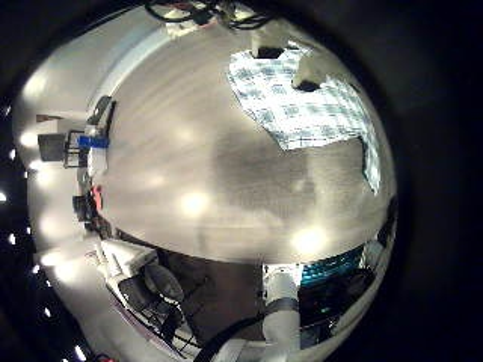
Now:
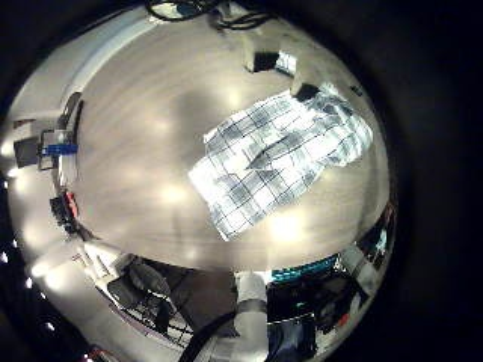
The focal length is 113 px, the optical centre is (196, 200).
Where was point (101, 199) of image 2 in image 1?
[127, 193]
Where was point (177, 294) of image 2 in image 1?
[189, 303]
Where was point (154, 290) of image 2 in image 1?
[166, 295]
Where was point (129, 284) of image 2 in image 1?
[141, 284]
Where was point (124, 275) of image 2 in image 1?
[137, 275]
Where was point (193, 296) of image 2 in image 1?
[206, 306]
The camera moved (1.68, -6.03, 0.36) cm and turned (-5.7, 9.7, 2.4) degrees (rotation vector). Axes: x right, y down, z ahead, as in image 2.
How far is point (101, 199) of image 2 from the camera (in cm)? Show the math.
Same point in image 1: (127, 193)
Lens distortion: too large to triangulate
Depth by eye ~ 40.5 cm
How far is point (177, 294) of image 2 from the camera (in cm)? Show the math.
Same point in image 1: (189, 303)
Lens distortion: too large to triangulate
Depth by eye ~ 167.6 cm
